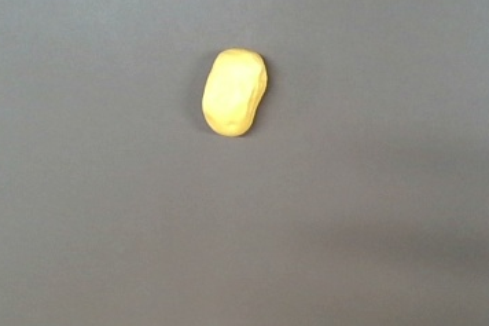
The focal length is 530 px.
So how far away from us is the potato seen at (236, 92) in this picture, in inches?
The depth is 21.8 inches.

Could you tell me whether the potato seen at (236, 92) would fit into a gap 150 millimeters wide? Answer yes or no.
yes

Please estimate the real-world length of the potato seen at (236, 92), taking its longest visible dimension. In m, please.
Approximately 0.097 meters.

